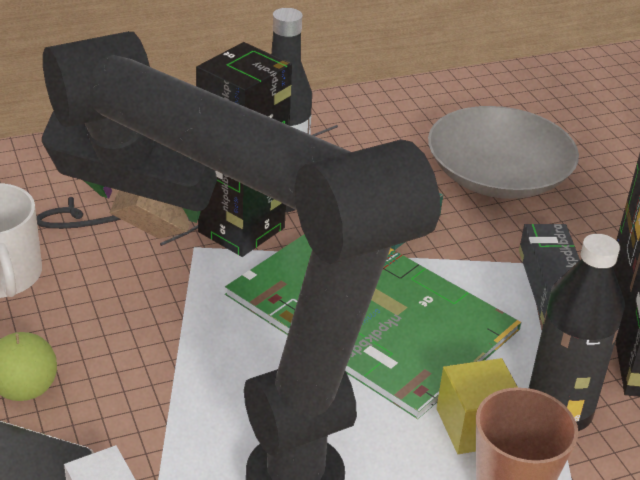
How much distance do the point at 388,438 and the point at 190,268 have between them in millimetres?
303

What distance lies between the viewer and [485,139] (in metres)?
1.439

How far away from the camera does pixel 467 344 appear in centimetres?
114.7

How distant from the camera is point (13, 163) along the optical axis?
53.80 inches

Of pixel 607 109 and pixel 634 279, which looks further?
pixel 607 109

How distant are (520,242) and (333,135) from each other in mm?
295

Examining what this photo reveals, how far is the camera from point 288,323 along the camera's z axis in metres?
1.157

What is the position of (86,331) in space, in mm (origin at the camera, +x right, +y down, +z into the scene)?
(-229, 90, 1151)

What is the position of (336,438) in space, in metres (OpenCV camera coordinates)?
(0.015, 0.179, 1.057)

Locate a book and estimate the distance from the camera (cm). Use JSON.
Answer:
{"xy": [395, 325], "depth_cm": 116.3}

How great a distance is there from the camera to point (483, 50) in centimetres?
341.4

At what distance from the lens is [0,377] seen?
1039 mm

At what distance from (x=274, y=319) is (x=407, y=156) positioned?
18.55 inches

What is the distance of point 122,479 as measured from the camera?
0.946 m

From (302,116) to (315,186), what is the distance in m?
0.542

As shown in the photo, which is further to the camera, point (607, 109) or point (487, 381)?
point (607, 109)

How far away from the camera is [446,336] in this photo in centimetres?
115.5

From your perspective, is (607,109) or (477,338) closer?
(477,338)

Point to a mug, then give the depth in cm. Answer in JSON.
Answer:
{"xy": [18, 241], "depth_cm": 115.5}
